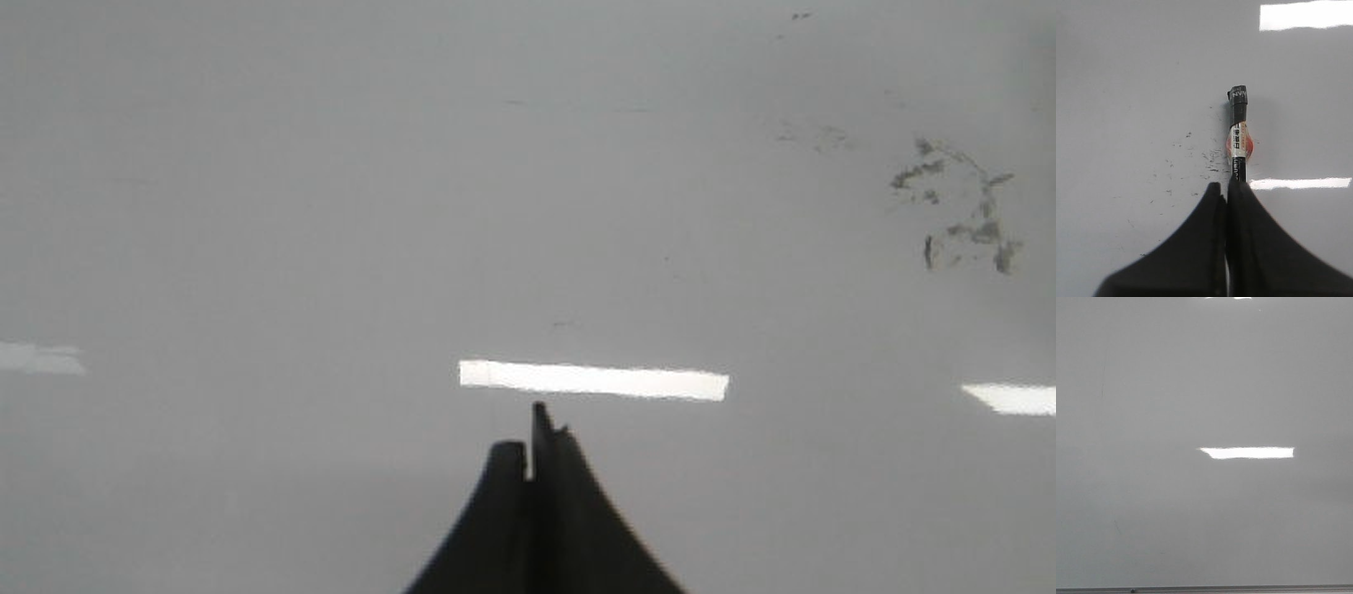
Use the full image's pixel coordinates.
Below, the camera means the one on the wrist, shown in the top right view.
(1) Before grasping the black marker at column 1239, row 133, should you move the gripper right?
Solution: Yes.
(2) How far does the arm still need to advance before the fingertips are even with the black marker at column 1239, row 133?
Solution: 209 mm.
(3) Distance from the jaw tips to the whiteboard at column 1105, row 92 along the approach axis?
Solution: 264 mm.
